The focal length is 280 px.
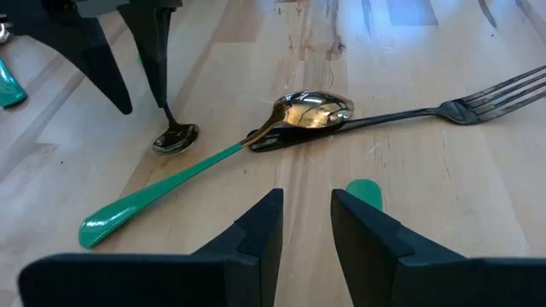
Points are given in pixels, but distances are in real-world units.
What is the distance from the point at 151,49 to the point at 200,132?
0.216 feet

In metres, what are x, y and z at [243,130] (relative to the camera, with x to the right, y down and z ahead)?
(-0.023, -0.019, 0.204)

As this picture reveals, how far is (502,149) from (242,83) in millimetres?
192

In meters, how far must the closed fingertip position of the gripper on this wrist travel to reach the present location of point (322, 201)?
0.057

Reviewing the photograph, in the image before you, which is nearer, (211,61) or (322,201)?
(322,201)

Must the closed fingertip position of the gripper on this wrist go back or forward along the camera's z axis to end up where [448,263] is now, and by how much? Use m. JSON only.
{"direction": "back", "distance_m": 0.073}

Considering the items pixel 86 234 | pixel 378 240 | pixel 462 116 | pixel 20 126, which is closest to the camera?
pixel 378 240

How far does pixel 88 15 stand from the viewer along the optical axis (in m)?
0.176

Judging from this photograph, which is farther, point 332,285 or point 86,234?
point 86,234

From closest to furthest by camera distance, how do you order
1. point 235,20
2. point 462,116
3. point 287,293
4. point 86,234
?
point 287,293 → point 86,234 → point 462,116 → point 235,20

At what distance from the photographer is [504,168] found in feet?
0.541

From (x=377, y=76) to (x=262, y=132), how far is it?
0.112m

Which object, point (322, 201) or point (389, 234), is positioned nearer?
point (389, 234)

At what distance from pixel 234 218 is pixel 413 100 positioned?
15.6cm

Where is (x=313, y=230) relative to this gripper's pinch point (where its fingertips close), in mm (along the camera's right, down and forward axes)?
(11, 22, 44)

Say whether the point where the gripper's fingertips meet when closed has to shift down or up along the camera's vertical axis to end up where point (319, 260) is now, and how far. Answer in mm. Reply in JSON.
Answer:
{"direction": "down", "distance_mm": 35}

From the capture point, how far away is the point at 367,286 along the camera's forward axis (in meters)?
0.062

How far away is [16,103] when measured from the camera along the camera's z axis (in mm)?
252

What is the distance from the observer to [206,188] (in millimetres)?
177

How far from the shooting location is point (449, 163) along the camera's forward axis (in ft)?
0.559

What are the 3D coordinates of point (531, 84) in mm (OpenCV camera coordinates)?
(190, -53, 203)

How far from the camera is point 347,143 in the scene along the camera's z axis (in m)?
0.187

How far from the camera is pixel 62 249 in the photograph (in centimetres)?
16.1

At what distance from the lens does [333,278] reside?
137mm

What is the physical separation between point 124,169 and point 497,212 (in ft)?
0.764

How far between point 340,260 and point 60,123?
25.6 cm

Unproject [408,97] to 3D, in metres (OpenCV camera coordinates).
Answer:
(0.101, -0.044, 0.208)
